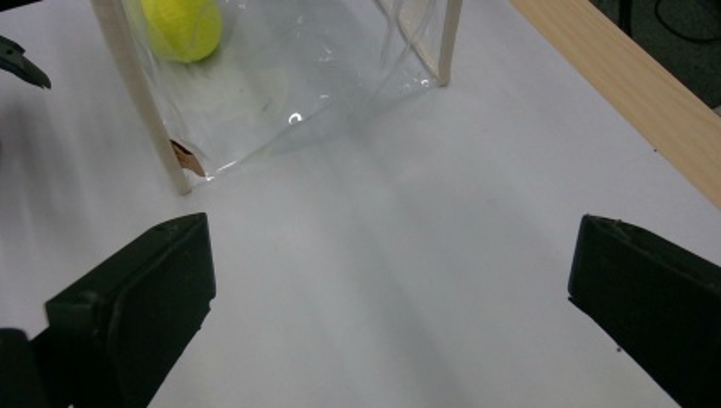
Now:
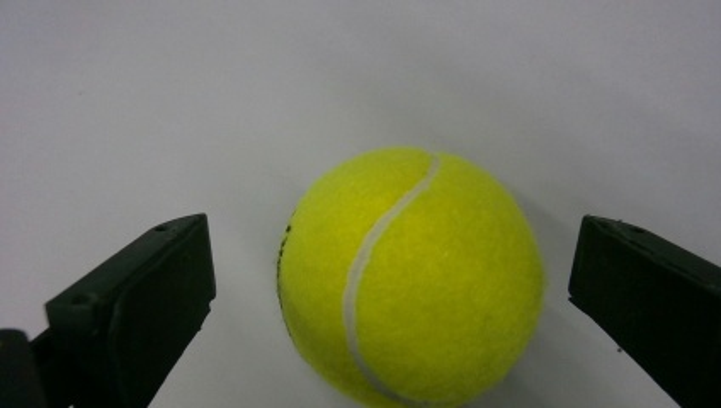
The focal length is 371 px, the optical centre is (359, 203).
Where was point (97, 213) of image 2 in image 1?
[399, 388]
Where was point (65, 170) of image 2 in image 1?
[380, 344]
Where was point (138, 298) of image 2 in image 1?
on the gripper
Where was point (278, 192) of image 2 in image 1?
out of view
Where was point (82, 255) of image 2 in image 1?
out of view
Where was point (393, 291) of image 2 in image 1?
out of view
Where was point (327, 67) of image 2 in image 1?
[575, 349]
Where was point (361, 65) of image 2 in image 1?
[599, 359]
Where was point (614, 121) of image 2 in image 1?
out of view
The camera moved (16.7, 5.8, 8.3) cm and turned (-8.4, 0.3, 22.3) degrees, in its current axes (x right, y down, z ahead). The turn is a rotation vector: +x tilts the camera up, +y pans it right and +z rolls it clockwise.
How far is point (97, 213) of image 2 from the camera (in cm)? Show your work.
In image 1: (399, 388)
Lens distortion: small
Corrected for the turn = (399, 388) rotated by (8.4, -0.3, -22.3) degrees = (448, 299)
Disparity in x = 448 - 97 = 351 px
Pixels from centre = 448 - 359 = 89 px
Depth = (focal length × move right - pixels from centre × move ahead) / disparity = (371 × 16.7 - 89 × 8.3) / 351 = (6195.7 - 738.7) / 351 = 5457 / 351 = 15.5 cm
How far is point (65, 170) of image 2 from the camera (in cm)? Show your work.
In image 1: (380, 344)
Lens distortion: small
Corrected for the turn = (380, 344) rotated by (8.4, -0.3, -22.3) degrees = (417, 269)
Disparity in x = 417 - 65 = 352 px
Pixels from centre = 417 - 359 = 58 px
Depth = (focal length × move right - pixels from centre × move ahead) / disparity = (371 × 16.7 - 58 × 8.3) / 352 = (6195.7 - 481.4) / 352 = 5714.3 / 352 = 16.2 cm
